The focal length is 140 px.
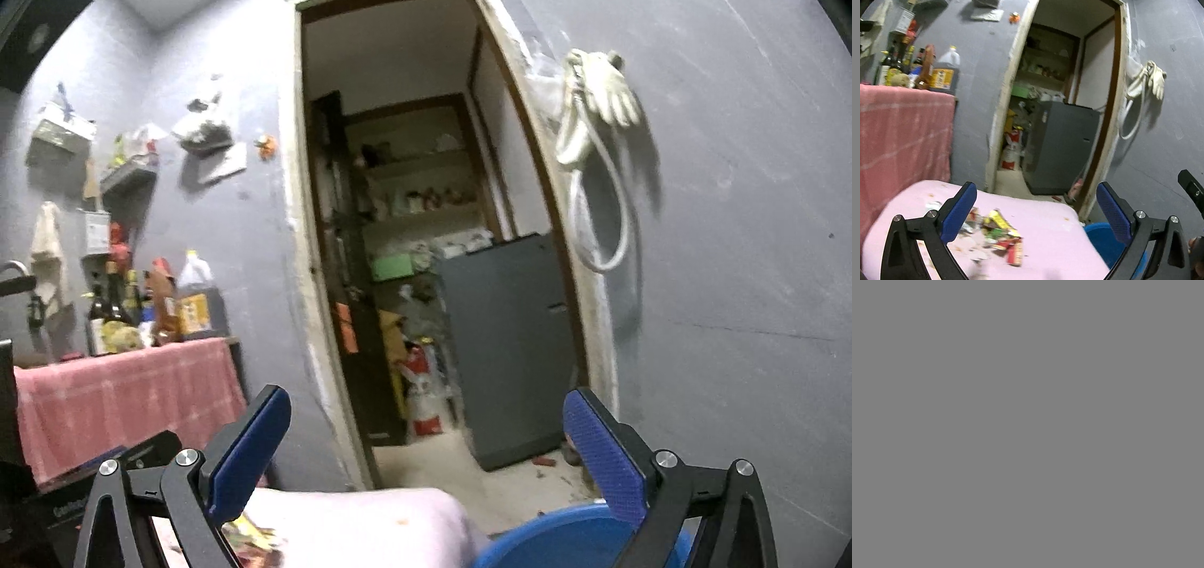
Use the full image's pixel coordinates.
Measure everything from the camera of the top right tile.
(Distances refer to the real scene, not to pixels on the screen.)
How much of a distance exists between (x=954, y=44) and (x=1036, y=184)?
3.974ft

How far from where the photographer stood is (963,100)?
25.11 inches

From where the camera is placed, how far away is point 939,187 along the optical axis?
0.30 meters

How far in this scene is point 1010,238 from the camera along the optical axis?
7.80 inches

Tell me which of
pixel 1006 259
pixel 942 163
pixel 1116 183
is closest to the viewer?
pixel 1006 259

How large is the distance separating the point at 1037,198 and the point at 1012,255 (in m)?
1.11

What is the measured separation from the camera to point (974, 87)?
0.64m

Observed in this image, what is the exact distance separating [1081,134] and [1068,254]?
42.94 inches

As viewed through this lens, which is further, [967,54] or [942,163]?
[967,54]

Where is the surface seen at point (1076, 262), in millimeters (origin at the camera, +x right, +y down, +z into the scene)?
(80, 222, 181)

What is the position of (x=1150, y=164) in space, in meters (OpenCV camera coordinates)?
(0.673, 0.136, 0.601)

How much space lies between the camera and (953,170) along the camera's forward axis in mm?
704

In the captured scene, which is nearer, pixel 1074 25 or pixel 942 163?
pixel 942 163

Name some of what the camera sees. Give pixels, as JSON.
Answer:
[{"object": "pink checked towel", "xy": [898, 129]}]

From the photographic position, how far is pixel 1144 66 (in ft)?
1.96

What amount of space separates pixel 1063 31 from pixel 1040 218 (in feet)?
7.87

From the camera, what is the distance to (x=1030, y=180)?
51.31 inches

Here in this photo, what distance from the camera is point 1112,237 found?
390 millimetres
